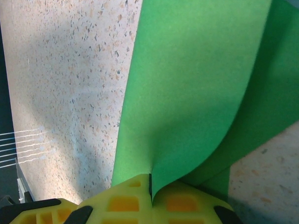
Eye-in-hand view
Tell me the distance from the camera to the spot at pixel [251, 165]. (in millimeters) Leave out the unit.
62
Tell me the distance from the camera to the spot at pixel [31, 56]. (in millimeters) Leave out the unit.
285
Tell me the distance from the camera to the spot at pixel [281, 190]. (in millimeters) Leave out the unit.
56
Tell me the distance from the camera to the paper near [188, 81]. (in millimeters) Leave out the unit.
68
